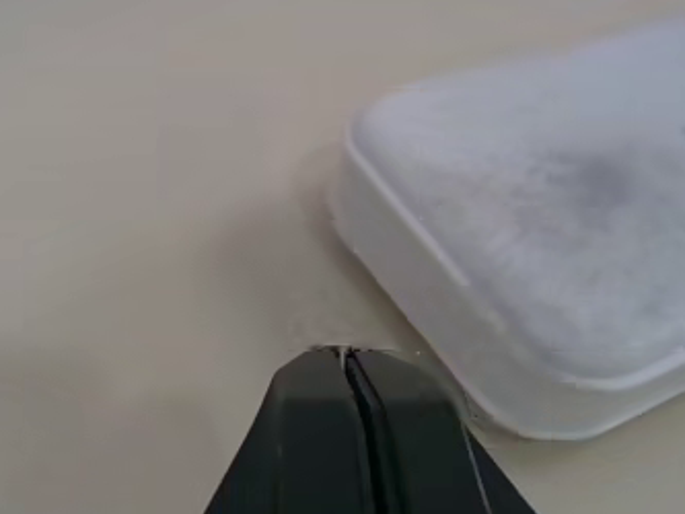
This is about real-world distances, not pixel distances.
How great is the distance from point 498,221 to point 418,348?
0.097 ft

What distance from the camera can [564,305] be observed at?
0.419 feet

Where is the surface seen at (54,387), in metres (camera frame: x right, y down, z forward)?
(-0.046, 0.021, 0.126)

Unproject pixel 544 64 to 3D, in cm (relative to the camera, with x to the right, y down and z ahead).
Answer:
(4.1, -3.9, 17.1)

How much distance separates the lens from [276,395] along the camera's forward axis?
0.077 meters

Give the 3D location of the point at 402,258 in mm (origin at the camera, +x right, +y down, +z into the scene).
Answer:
(10, 0, 143)

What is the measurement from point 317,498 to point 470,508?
1.2 cm

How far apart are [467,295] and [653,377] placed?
31 mm

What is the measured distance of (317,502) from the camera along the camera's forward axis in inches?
2.48

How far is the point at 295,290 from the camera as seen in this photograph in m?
0.155

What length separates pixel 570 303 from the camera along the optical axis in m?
0.128

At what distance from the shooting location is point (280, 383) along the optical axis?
0.080 meters

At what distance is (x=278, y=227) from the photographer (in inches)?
6.54

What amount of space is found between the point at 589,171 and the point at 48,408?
102 mm

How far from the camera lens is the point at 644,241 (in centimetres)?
14.0

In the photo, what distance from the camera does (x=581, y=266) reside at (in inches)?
5.26

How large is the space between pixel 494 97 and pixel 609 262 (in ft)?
0.142

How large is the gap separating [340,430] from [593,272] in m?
0.075
